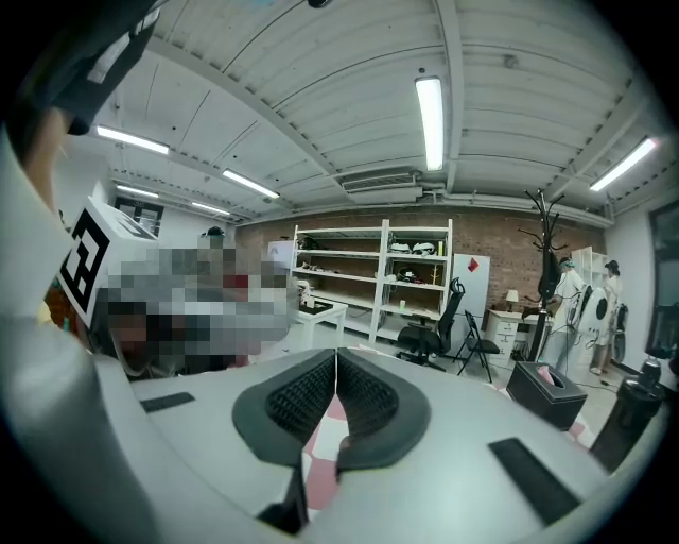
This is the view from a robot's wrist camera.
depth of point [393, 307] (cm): 252.9
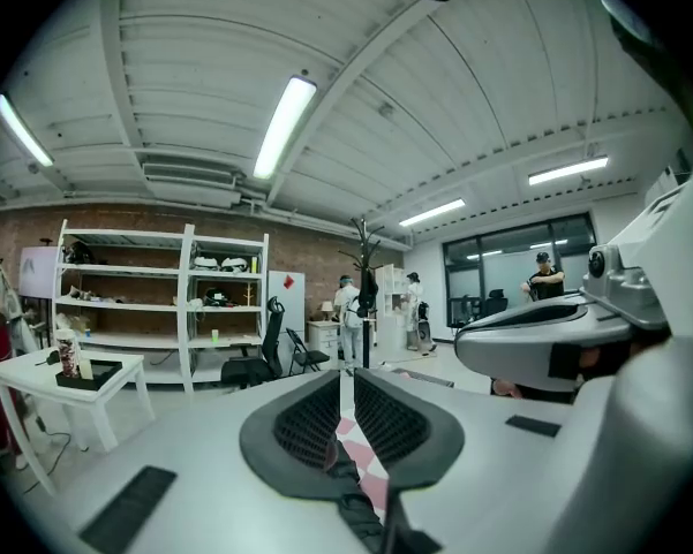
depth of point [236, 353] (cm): 230.0
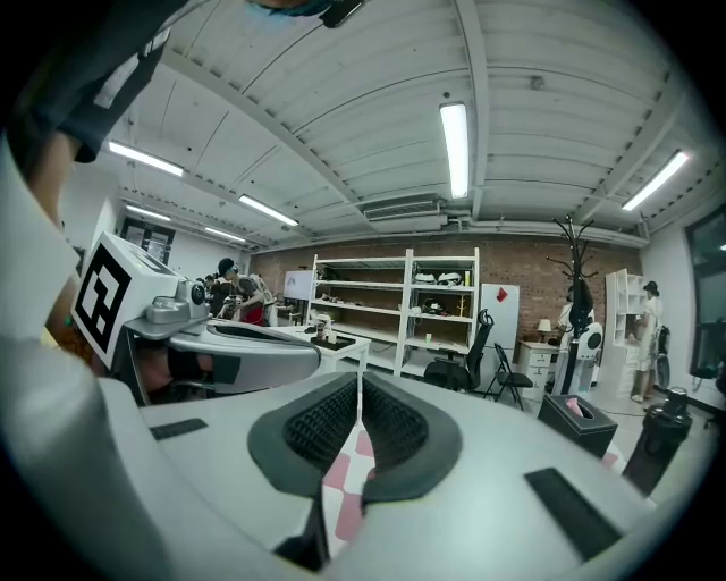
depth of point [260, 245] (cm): 561.7
